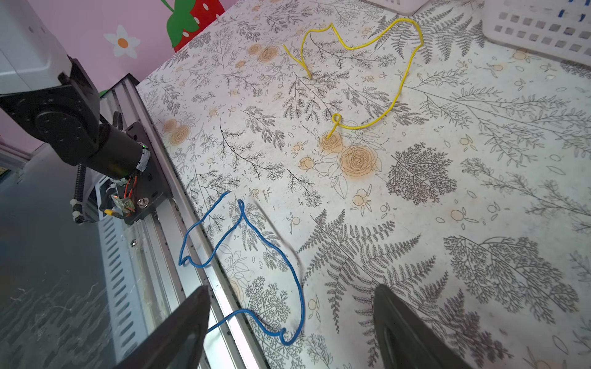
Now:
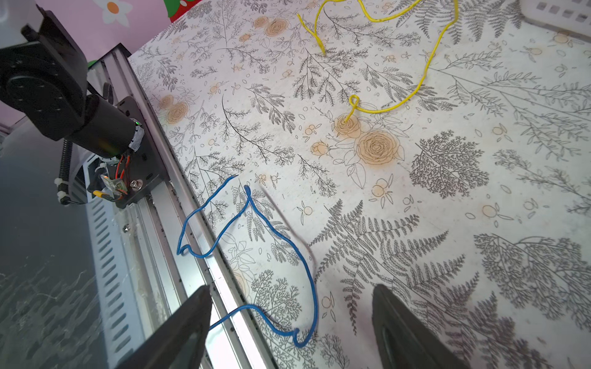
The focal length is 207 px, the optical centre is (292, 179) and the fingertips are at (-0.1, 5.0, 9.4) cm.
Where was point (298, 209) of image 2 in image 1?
[287, 220]
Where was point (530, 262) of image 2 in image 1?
[493, 260]
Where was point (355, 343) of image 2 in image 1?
[338, 341]
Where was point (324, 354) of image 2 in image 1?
[310, 352]
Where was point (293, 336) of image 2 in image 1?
[280, 335]
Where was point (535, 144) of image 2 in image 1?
[497, 153]
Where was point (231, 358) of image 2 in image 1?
[227, 359]
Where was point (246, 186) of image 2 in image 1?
[240, 200]
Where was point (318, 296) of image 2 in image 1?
[304, 299]
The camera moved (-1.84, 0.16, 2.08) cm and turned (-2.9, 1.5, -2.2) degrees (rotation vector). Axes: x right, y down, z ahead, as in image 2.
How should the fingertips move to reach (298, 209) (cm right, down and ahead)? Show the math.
In image 1: (287, 220)
Lens distortion: small
With the camera's turn undone = (287, 220) rotated by (2.9, -1.5, 2.2) degrees = (280, 209)
Parallax in x = 280 - 298 = -18 px
Pixels from centre = 280 - 292 = -12 px
Depth = (focal length × move right - pixels from centre × move ahead) / parallax = (207 × (-1.84) - (-12) × 2.08) / (-18) = (-380.88 - (-24.96)) / (-18) = -355.92 / (-18) = 19.8 cm
Right of the camera ≈ 0.6 cm
Down from the camera ≈ 2.7 cm
Offset = (right, down, depth) - fingertips = (0.6, 2.7, 19.8) - (-0.1, 5.0, 9.4) = (0.7, -2.3, 10.4) cm
Between the fingers? no
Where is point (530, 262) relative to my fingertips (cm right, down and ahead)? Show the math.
In image 1: (493, 260)
Lens distortion: small
With the camera's turn undone = (493, 260) rotated by (2.9, -1.5, 2.2) degrees = (476, 254)
Parallax in x = 476 - 530 = -54 px
Pixels from centre = 476 - 292 = 184 px
Depth = (focal length × move right - pixels from centre × move ahead) / parallax = (207 × (-1.84) - 184 × 2.08) / (-54) = (-380.88 - 382.72) / (-54) = -763.6 / (-54) = 14.1 cm
Right of the camera ≈ 16.3 cm
Down from the camera ≈ 5.3 cm
Offset = (right, down, depth) - fingertips = (16.3, 5.3, 14.1) - (-0.1, 5.0, 9.4) = (16.4, 0.3, 4.7) cm
Between the fingers? no
